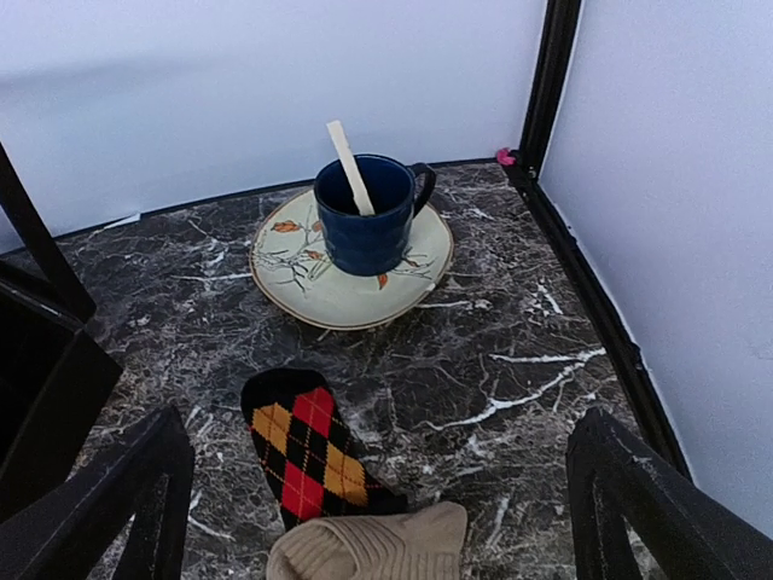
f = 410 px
[request] If this photo were printed on thin paper and viewed through the back against a light, would the bare marble appear to the right or left of the argyle sock at pixel 302,438?
[reply] left
[request] Rotate the picture so its right edge becomes the top. Is the bare marble now below or above the argyle sock at pixel 302,438?
[reply] above
[request] If the picture were flipped upside down, would the bare marble be above the tan ribbed sock at pixel 412,546?
[reply] no
